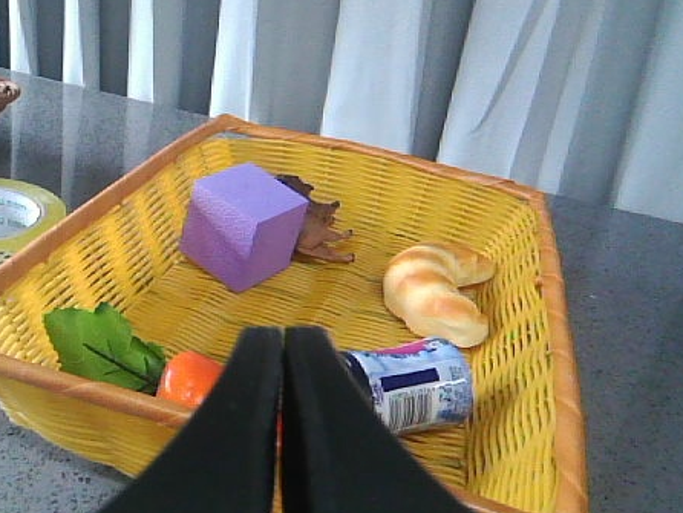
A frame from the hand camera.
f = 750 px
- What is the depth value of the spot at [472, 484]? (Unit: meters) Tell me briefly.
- Close to 0.393 m.
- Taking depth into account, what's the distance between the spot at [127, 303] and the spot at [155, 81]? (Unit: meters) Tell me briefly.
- Best guess: 0.435 m.
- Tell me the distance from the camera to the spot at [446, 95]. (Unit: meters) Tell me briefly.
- 0.801 m, roughly.
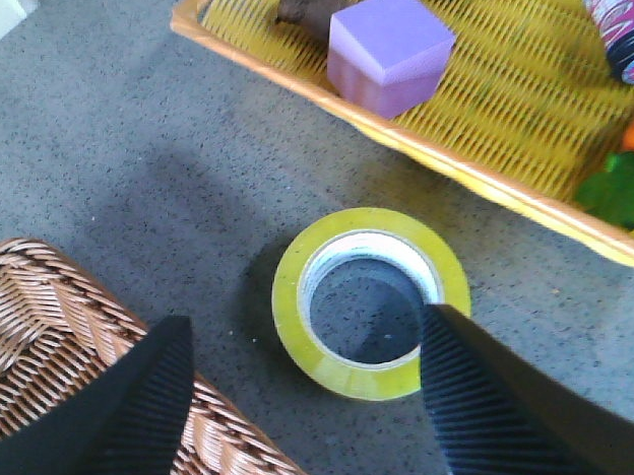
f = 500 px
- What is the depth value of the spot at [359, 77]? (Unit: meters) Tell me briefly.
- Close to 0.342 m.
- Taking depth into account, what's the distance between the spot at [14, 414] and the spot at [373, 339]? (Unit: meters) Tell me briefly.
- Best guess: 0.228 m.
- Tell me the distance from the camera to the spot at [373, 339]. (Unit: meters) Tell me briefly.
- 0.324 m, roughly.
